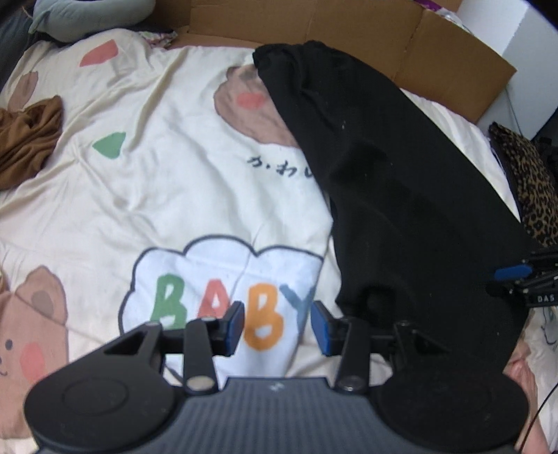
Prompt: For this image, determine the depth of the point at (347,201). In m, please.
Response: Close to 0.204m.

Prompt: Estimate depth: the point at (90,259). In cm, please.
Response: That's 17.7cm.

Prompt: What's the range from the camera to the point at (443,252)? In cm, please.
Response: The point at (443,252) sits about 20.8cm away.

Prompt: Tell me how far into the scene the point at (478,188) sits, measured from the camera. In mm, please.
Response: Somewhere near 259mm.

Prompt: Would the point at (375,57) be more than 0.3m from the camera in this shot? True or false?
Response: true

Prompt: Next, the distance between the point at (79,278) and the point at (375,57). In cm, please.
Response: Somewhere around 59.8cm.

